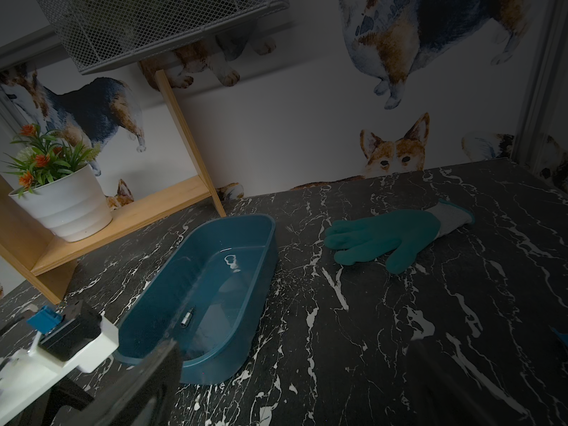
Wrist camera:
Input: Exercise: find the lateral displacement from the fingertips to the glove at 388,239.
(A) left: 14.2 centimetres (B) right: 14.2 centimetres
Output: B
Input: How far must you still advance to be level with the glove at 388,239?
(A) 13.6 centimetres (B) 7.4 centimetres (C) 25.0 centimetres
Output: C
